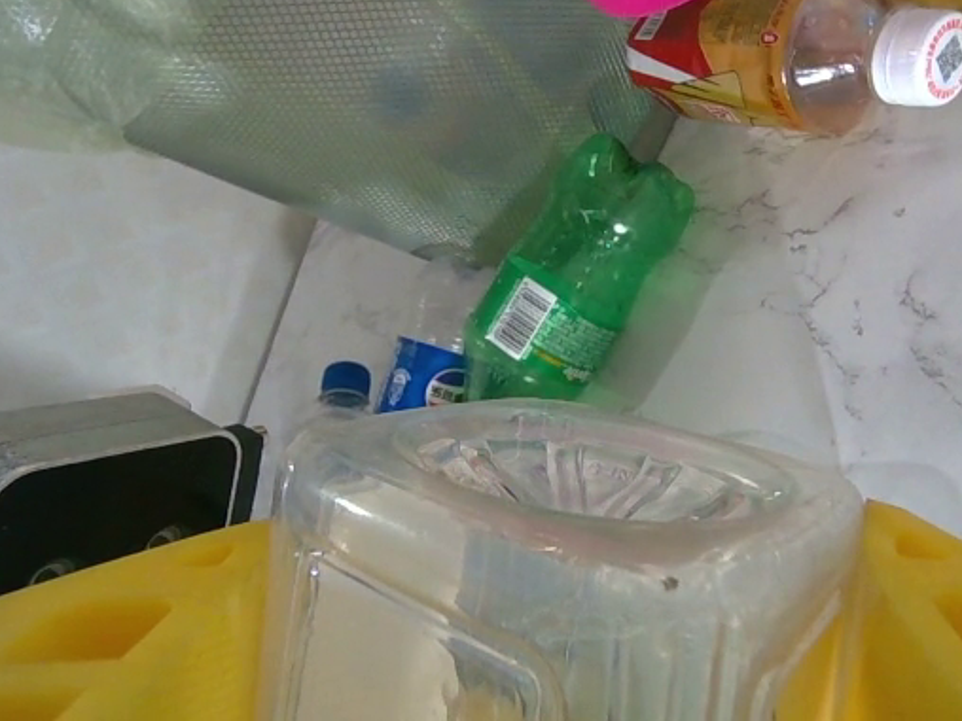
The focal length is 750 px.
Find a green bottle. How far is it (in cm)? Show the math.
Location: (552, 315)
Edges: (513, 250), (626, 319)
Size in the image = sqrt((626 - 513)**2 + (319 - 250)**2) = 132 px
True size ~ 5.7 cm
Distance = focal length * true size / size in the image = 750 * 5.7 / 132 = 32.4 cm
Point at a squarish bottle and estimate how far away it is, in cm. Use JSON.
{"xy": [783, 50], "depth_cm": 25.4}
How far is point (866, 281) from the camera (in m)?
0.257
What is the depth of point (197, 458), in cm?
13.6
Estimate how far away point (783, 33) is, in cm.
25.3
